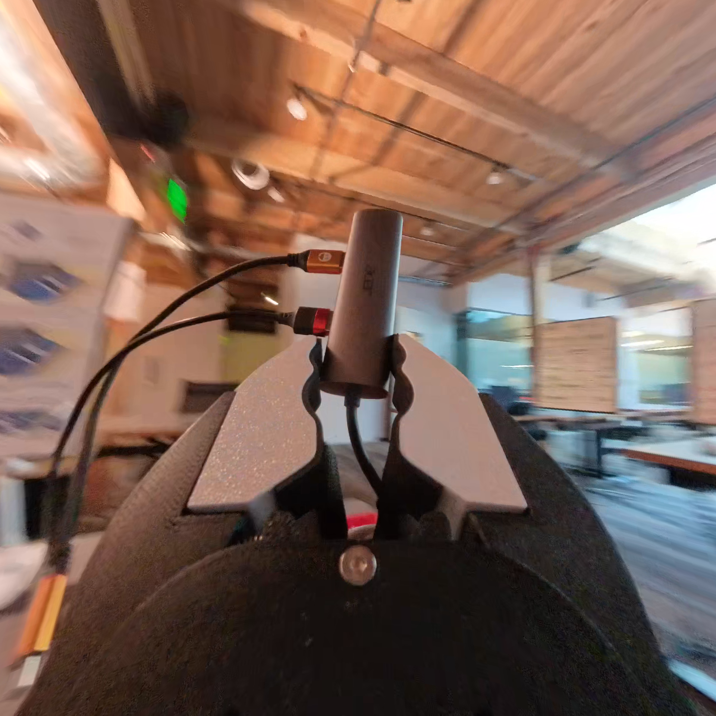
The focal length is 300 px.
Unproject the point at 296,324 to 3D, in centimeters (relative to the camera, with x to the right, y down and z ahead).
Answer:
(-2.9, -1.6, 14.2)

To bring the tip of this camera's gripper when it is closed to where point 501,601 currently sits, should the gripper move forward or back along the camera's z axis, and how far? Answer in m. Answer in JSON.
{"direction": "back", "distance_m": 0.099}

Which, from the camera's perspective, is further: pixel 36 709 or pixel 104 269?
pixel 104 269

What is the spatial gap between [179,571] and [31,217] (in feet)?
2.391

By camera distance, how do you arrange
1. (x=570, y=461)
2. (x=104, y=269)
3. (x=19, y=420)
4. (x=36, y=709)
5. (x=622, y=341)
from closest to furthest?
1. (x=36, y=709)
2. (x=19, y=420)
3. (x=104, y=269)
4. (x=622, y=341)
5. (x=570, y=461)

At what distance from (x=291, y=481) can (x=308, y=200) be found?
179.07 inches

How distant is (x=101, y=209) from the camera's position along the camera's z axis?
0.545m

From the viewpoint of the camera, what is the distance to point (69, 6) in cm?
130.7

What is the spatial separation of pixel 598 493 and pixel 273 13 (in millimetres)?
4417

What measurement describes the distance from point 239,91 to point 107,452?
292.7 cm

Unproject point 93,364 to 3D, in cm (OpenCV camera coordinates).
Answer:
(-39.9, 1.0, 45.2)

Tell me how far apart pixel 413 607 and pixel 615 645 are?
0.100 ft

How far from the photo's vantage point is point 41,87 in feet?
5.744

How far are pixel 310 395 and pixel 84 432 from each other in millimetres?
450

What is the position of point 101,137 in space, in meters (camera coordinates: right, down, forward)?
(-2.213, -1.904, 2.593)

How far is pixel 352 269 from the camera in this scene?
142 mm

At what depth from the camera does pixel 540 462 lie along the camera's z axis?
7.2 cm

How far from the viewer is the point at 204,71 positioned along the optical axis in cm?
237.9

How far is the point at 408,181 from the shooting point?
3521 mm

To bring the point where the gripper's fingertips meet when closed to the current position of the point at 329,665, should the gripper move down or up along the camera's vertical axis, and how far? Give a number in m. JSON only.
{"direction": "down", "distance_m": 0.049}

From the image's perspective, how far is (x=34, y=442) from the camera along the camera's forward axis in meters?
0.401

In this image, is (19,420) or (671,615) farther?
(671,615)

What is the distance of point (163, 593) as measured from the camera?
0.046 metres

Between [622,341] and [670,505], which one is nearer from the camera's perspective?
[622,341]

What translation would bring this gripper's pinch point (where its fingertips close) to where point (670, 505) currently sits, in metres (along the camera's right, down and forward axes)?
(2.681, 1.276, 2.431)

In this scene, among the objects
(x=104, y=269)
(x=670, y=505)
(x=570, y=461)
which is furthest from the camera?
(x=570, y=461)

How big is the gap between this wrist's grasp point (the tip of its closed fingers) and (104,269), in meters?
0.576
